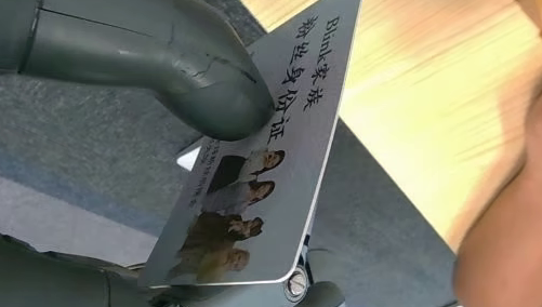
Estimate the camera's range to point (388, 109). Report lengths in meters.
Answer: around 0.326 m
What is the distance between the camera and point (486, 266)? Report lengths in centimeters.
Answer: around 47.7 cm
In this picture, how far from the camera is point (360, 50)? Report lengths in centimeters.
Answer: around 28.2 cm
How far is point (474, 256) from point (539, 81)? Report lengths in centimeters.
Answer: around 22.3 cm
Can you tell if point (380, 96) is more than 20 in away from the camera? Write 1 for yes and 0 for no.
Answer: 0
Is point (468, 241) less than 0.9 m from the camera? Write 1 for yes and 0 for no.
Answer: 1
